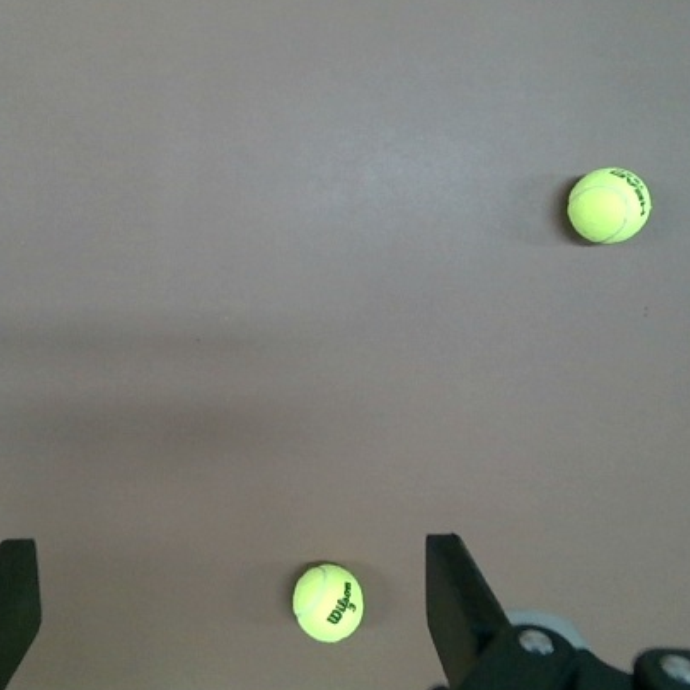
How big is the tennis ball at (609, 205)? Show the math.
Actual span ≈ 6.5 cm
Edge pixels: (609, 167), (609, 242)
Span in pixels = 242 - 167 = 75 px
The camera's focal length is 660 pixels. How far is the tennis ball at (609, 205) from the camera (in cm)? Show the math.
Depth = focal length * actual span / span in pixels = 660 * 6.5 / 75 = 57.2 cm
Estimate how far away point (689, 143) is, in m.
0.607
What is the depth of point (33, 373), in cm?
65.7
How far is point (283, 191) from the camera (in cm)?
62.7
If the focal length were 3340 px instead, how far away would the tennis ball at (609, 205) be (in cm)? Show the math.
Depth = focal length * actual span / span in pixels = 3340 * 6.5 / 75 = 289.5 cm
